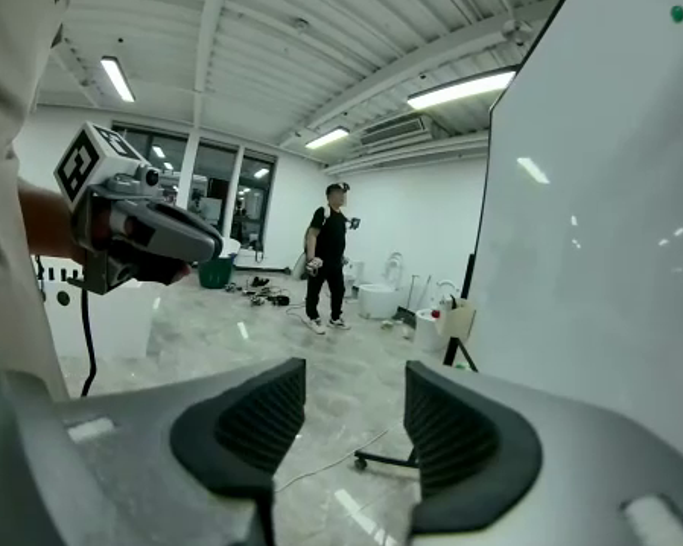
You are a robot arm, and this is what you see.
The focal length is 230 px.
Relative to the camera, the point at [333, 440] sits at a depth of 47.3 inches.
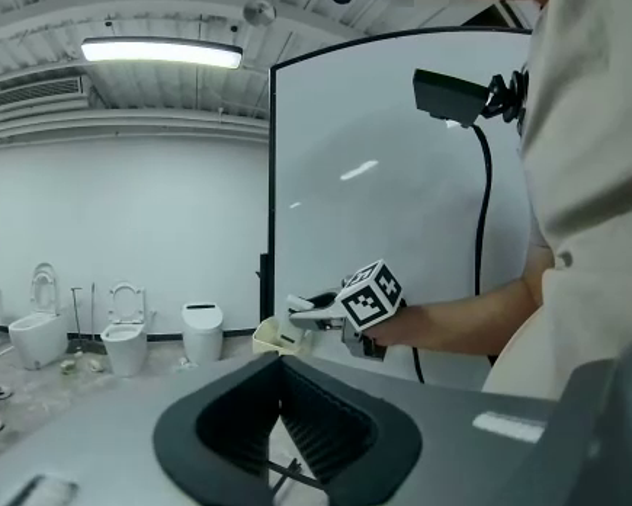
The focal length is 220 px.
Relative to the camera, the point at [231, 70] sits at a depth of 67.5 inches.
